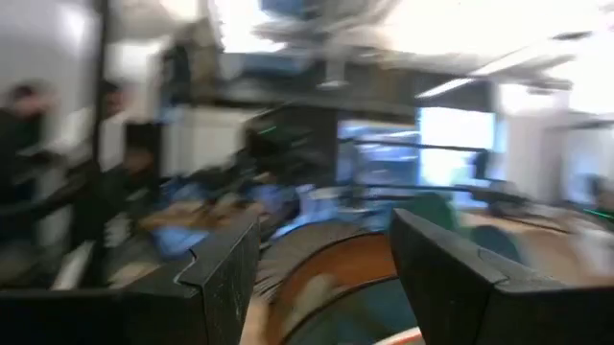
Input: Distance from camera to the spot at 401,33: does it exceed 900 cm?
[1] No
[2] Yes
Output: 1
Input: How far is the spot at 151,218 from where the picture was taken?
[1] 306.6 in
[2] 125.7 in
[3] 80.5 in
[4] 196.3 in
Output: 3
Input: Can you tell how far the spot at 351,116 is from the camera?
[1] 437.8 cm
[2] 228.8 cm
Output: 1
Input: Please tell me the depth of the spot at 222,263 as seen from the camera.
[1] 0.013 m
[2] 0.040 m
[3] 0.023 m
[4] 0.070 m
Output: 4
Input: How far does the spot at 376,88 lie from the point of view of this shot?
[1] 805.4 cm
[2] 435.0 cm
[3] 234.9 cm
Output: 2
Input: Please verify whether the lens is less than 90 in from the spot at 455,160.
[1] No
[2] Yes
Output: 1
